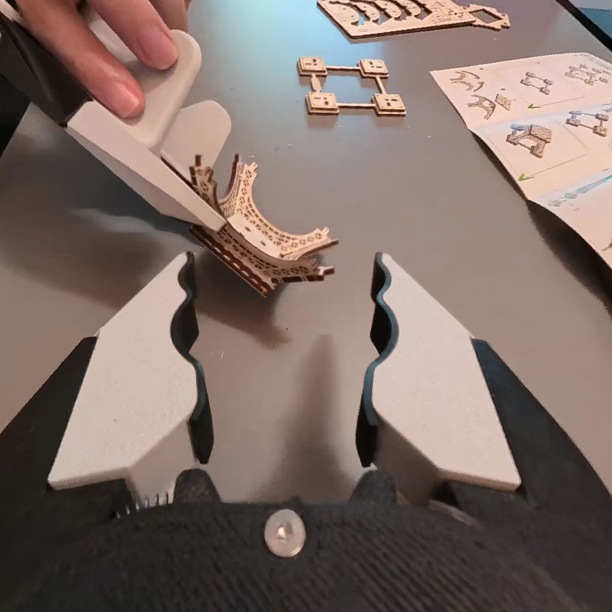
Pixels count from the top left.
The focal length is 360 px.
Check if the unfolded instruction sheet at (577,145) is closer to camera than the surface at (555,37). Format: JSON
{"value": true}
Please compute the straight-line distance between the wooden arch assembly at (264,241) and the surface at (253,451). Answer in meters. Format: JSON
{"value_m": 0.093}
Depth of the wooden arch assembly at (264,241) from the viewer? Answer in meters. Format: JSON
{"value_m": 0.156}
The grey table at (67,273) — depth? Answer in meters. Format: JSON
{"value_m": 0.187}
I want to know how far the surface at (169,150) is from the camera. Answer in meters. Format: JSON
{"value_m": 0.191}
